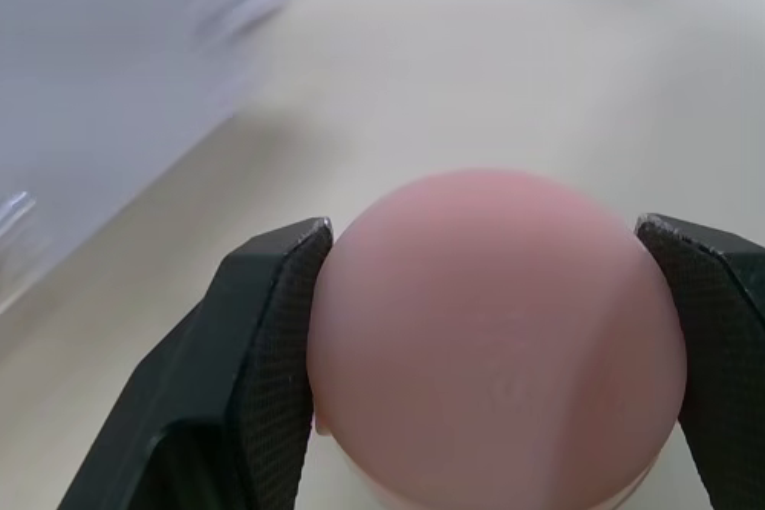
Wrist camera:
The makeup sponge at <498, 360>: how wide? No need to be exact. about 2 inches
